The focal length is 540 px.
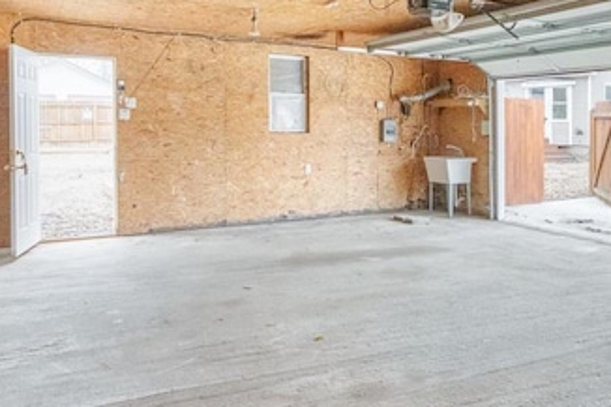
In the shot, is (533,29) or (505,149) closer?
(533,29)

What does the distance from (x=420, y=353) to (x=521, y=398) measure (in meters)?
0.69

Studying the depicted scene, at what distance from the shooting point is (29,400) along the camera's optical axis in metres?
3.00

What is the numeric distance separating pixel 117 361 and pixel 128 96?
421 centimetres

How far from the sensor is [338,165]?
8.04m

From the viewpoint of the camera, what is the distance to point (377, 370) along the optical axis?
9.91 feet

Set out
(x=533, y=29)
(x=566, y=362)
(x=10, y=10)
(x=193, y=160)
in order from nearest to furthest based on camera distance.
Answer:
(x=566, y=362)
(x=533, y=29)
(x=10, y=10)
(x=193, y=160)

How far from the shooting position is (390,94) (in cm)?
822

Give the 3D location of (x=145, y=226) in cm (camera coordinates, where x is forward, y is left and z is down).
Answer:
(711, 190, 23)

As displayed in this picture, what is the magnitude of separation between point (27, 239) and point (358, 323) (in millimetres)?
4037

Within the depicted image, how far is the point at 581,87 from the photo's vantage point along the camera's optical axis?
47.6 ft

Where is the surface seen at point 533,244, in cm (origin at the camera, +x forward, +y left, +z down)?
(589, -259, 47)

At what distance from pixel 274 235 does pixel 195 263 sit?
144cm

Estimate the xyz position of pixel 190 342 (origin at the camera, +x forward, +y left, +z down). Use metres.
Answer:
(3.59, 0.67, 0.82)

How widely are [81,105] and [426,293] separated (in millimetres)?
16984

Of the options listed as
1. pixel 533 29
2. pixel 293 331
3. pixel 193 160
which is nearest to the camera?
pixel 293 331

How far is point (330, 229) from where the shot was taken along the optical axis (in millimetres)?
7057

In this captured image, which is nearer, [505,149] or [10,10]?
[10,10]

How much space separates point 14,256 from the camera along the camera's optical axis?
19.6 feet

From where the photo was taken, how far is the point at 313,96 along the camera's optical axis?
25.4ft

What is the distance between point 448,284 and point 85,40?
5031 mm

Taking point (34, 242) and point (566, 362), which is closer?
point (566, 362)

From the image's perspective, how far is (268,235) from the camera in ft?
22.4
